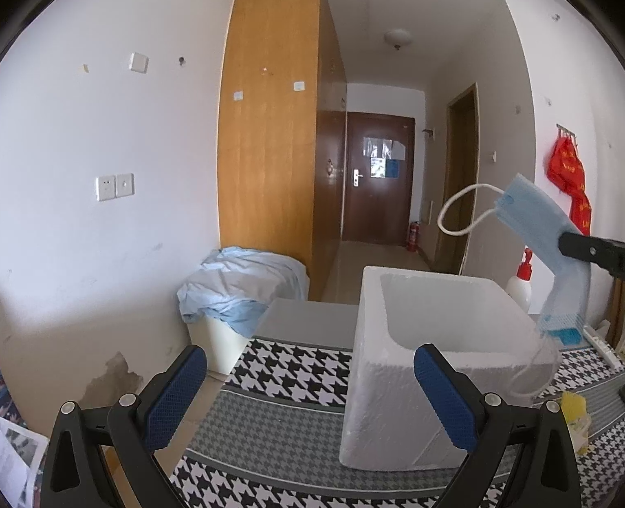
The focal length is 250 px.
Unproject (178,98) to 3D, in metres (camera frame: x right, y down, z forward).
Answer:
(-0.636, -0.768, 0.912)

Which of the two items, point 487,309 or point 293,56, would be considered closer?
point 487,309

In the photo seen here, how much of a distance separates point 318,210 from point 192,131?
87.7 cm

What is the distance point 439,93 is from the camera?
96.33 inches

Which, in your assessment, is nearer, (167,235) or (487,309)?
(487,309)

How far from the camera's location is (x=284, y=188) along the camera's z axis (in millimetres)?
1361

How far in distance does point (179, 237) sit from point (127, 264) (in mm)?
355

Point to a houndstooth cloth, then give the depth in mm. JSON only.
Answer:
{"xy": [291, 372], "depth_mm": 335}

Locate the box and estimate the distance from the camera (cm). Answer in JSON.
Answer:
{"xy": [392, 403], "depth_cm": 14.2}

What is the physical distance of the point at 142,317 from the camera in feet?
2.869

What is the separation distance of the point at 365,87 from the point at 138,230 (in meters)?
3.764

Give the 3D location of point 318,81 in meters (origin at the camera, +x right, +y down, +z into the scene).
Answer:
(0.034, -0.971, 1.168)

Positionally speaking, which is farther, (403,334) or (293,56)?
(293,56)

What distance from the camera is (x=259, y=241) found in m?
1.483

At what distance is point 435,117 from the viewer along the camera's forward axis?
2726mm

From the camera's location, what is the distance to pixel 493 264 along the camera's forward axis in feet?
4.754

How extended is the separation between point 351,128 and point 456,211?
2.003 m

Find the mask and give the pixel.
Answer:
(544, 229)

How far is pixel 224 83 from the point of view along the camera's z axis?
1.210 metres

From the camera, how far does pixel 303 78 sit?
114.6cm
